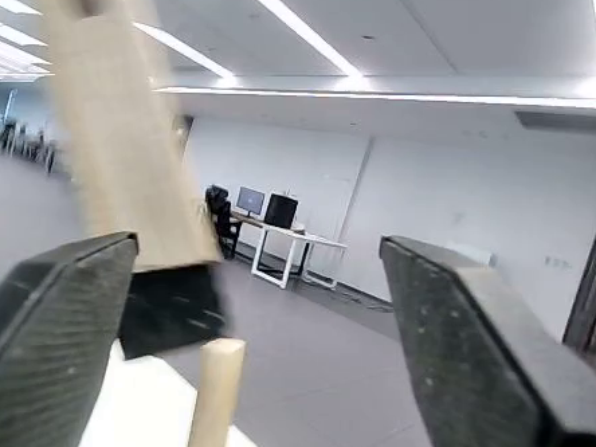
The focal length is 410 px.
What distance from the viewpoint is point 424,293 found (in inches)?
3.37

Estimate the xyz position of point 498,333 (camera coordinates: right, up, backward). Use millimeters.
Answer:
(33, -18, -70)

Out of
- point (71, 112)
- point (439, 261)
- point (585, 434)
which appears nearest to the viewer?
point (585, 434)

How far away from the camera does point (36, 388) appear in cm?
6.9

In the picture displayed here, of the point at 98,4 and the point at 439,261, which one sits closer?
the point at 439,261

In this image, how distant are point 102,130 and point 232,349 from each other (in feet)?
0.318

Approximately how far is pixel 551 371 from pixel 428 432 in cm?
3.0

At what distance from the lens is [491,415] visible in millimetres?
71

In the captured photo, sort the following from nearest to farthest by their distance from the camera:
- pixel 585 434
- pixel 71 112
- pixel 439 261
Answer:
pixel 585 434 → pixel 439 261 → pixel 71 112

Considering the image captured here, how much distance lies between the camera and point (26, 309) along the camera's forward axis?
67 millimetres

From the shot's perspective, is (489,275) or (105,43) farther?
(105,43)

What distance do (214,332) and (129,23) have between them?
0.391 feet

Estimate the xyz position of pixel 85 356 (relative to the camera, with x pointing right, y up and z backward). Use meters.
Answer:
(-0.044, -0.028, -0.081)

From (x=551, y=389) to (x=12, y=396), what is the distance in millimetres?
85

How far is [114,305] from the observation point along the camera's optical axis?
94mm

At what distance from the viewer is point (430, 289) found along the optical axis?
83 mm

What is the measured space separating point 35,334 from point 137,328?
8.5 cm

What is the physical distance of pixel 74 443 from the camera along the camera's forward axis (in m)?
0.081

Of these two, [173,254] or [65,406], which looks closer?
[65,406]

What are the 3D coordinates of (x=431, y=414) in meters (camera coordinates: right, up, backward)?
(0.026, -0.038, -0.085)

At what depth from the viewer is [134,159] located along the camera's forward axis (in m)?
0.144

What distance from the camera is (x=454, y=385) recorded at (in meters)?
0.077
